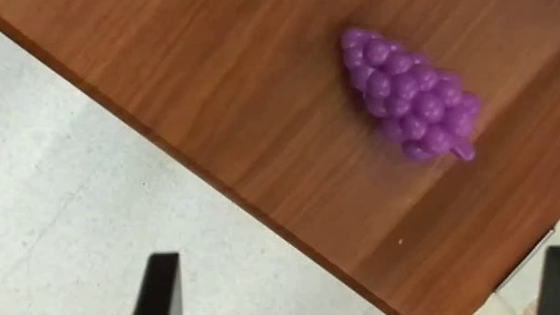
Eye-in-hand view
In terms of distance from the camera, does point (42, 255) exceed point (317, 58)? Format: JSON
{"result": true}
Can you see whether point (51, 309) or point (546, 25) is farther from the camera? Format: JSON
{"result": "point (51, 309)"}
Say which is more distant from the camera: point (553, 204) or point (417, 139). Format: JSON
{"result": "point (553, 204)"}
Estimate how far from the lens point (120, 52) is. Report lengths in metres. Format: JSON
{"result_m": 0.295}
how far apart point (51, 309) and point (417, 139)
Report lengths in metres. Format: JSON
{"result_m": 0.958}
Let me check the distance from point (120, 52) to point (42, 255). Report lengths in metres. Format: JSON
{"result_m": 0.868}
